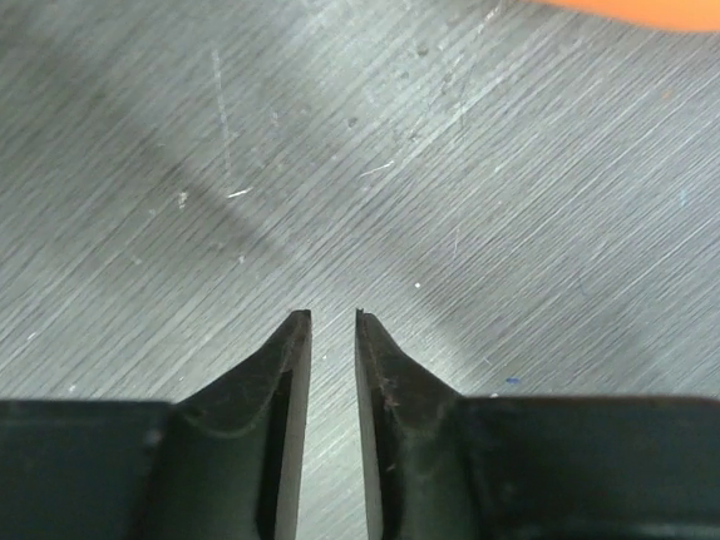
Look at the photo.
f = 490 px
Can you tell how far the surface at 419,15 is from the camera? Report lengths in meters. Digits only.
0.150
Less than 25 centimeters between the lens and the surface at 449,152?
Yes
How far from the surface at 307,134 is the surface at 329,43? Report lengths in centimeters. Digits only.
2.8
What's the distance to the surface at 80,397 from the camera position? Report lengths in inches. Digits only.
6.8
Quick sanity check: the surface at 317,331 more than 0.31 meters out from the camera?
No
